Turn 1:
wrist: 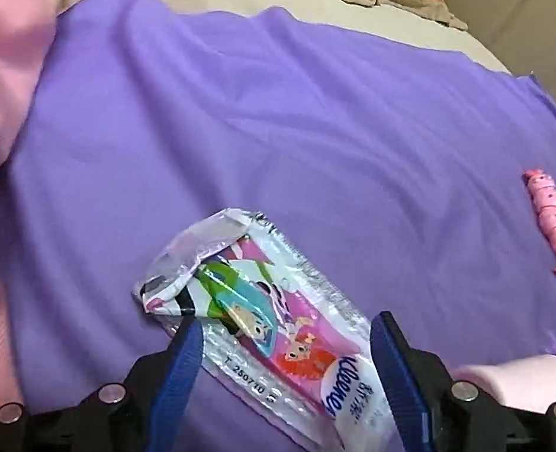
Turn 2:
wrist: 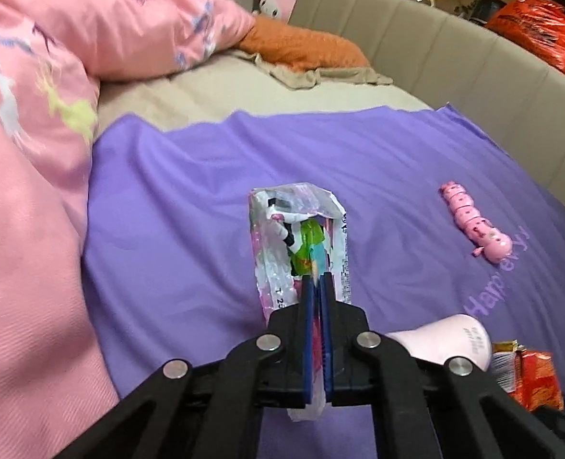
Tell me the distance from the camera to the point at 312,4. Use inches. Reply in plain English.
About 40.6 inches.
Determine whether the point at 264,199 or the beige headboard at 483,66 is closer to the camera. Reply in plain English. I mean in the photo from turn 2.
The point at 264,199 is nearer.
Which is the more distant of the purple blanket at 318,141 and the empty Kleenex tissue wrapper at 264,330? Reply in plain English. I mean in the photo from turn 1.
That's the purple blanket.
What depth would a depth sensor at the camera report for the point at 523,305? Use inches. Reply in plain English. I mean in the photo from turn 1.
Its depth is about 7.8 inches.
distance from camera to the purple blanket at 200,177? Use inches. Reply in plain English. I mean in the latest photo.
It's roughly 10.6 inches from the lens.
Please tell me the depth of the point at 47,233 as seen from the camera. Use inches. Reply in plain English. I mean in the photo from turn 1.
The depth is 4.7 inches.
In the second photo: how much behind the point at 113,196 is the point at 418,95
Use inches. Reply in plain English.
23.4 inches farther.
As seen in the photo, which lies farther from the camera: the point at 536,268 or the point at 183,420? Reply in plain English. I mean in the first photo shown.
The point at 536,268, it's more distant.
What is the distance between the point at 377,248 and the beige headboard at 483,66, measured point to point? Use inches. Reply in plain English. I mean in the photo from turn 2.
Around 31.7 inches, point to point.
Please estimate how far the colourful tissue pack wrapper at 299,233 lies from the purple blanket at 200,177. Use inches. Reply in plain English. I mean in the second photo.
Best guess: 6.9 inches.
